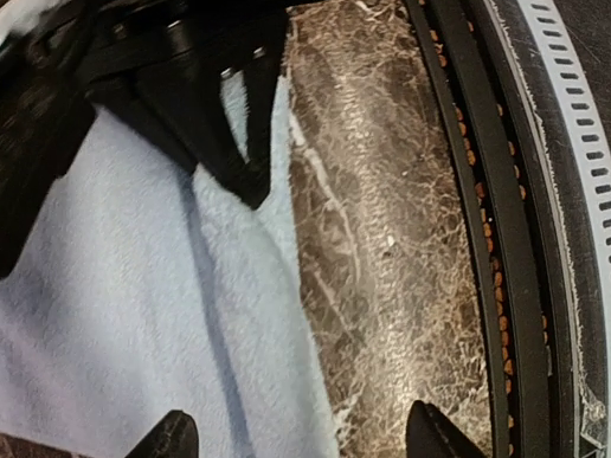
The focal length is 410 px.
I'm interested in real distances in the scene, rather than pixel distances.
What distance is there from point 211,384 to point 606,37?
35.1cm

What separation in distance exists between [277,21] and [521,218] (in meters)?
0.158

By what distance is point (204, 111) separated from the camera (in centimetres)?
11.5

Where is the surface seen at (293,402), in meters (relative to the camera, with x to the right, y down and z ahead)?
(-0.004, 0.065, 0.142)

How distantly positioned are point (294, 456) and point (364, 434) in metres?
0.047

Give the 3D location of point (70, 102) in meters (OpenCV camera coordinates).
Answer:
(-0.049, -0.026, 0.072)

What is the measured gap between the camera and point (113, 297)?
0.155m

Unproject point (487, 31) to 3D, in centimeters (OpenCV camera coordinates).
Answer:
(11.3, -12.1, 21.3)

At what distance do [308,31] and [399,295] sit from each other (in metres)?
0.142

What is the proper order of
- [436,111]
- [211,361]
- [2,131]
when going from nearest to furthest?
[2,131], [211,361], [436,111]

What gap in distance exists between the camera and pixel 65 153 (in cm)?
7.4

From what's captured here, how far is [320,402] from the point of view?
0.151m

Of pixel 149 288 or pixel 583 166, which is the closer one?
pixel 149 288

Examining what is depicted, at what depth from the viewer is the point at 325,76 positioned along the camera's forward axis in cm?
19.5

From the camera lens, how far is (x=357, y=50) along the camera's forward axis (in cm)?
20.0

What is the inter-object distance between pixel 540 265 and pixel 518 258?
0.017 metres

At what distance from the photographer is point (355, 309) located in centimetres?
18.1

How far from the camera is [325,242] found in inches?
7.25

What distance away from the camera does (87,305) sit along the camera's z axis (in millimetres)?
152

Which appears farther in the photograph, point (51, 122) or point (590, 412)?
point (590, 412)

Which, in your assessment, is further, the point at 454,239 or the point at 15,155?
the point at 454,239

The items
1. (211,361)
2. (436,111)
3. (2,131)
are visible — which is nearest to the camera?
(2,131)

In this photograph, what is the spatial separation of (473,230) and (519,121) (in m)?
0.074
